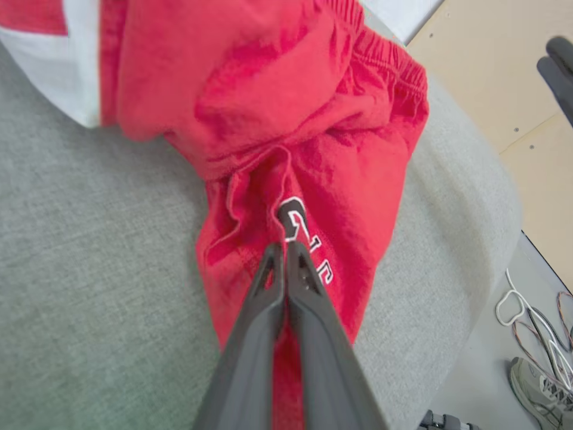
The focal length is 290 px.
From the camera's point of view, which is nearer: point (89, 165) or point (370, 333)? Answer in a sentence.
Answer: That's point (89, 165).
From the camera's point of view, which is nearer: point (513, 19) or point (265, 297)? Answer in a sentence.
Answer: That's point (265, 297).
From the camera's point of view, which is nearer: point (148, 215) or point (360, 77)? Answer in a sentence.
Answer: That's point (148, 215).
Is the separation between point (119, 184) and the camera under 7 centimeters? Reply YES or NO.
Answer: NO
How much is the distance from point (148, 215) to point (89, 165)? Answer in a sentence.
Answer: The distance is about 3.4 centimeters.
